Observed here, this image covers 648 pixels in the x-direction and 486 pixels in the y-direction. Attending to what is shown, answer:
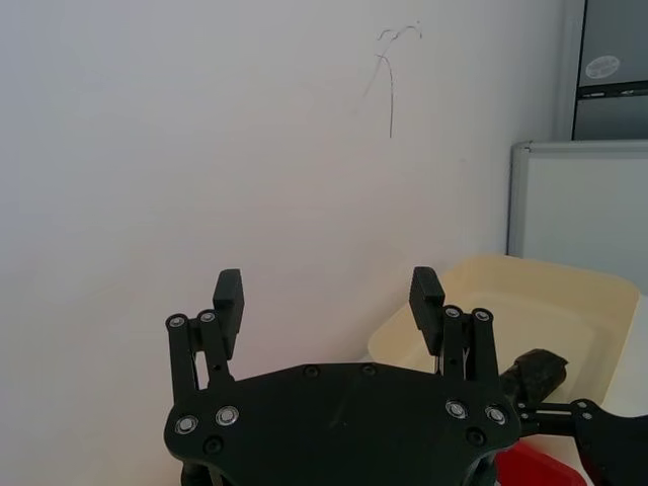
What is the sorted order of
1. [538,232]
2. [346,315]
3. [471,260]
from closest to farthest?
[346,315], [471,260], [538,232]

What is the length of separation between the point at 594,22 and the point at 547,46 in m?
0.101

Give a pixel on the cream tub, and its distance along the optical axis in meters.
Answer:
(567, 303), 0.610 meters

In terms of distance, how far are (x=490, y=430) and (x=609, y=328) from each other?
0.583 meters

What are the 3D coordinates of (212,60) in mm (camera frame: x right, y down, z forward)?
(-99, -154, 346)

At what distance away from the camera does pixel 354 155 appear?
50.7 centimetres

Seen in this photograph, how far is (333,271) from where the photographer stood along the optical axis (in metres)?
0.528

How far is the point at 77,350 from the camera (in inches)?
12.40

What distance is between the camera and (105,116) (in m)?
0.298

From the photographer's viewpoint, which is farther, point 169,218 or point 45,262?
point 169,218

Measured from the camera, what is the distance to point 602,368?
1.612ft

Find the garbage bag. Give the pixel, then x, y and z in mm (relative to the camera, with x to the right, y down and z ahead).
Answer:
[535, 371], at (247, 158, 467)

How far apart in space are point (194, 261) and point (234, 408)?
28.4 cm

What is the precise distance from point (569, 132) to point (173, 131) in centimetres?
95.3

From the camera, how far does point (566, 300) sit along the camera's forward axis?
2.002 ft

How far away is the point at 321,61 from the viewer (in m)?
0.434

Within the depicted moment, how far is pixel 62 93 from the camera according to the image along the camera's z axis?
0.903ft

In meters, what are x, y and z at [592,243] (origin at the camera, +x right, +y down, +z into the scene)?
(0.554, 0.013, 0.821)

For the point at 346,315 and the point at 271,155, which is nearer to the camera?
the point at 271,155
